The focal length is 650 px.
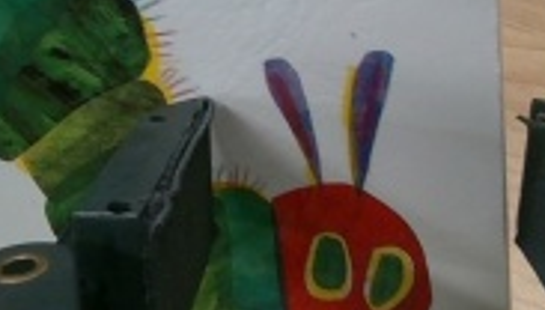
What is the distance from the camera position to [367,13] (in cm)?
8.3

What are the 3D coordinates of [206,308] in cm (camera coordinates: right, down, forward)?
(-1.2, 2.8, 12.2)

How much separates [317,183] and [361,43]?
0.022 m

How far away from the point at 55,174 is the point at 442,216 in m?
0.064

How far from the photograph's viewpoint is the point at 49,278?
6.6 cm

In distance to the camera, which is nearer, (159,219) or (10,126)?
(159,219)

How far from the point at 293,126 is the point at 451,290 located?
0.108 ft

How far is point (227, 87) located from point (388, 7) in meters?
0.026

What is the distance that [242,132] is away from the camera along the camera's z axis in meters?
0.095

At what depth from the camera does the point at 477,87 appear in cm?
8.2

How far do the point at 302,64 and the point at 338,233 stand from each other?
0.096 ft

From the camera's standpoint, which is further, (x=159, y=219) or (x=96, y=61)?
(x=96, y=61)

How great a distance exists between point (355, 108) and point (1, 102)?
2.50 inches

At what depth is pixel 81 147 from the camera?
4.18 inches

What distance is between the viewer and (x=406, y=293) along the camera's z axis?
0.318 ft

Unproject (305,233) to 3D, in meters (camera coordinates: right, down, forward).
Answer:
(0.005, 0.012, 0.100)

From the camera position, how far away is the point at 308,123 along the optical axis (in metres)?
0.091

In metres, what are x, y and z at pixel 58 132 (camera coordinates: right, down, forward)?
(-0.035, -0.004, 0.108)

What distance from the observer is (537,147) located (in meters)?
0.087

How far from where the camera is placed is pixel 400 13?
0.269 feet
